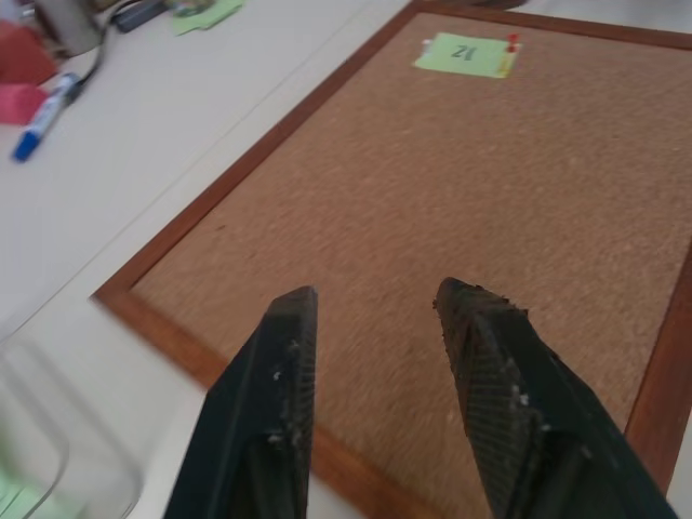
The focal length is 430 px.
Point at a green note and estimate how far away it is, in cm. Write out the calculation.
Position in the image: (450, 53)
Endpoints: (425, 50), (513, 61)
Span in the image = √((513 - 425)² + (61 - 50)²) = 89 px
Actual span ≈ 7.4 cm
Depth = focal length · actual span / span in the image = 430 · 7.4 / 89 = 35.8 cm
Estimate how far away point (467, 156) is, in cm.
27.8
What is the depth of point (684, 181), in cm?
23.9
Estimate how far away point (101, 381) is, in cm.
23.6
